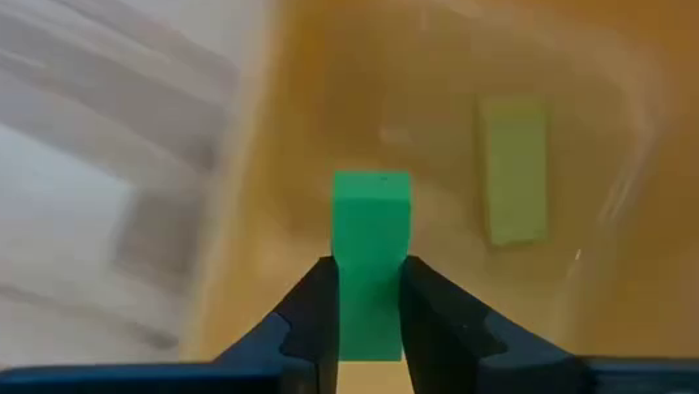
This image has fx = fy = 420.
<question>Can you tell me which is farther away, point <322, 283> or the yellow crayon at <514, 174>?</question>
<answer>The yellow crayon at <514, 174></answer>
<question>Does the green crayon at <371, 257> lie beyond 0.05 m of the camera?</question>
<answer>Yes</answer>
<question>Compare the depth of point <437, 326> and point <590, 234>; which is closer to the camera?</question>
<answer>Point <437, 326></answer>
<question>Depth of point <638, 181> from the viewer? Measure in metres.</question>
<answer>About 0.155 m</answer>
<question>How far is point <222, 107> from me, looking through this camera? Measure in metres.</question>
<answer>About 0.139 m</answer>
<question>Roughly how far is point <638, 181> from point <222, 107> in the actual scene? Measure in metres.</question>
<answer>About 0.149 m</answer>
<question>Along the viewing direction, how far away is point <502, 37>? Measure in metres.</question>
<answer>About 0.141 m</answer>
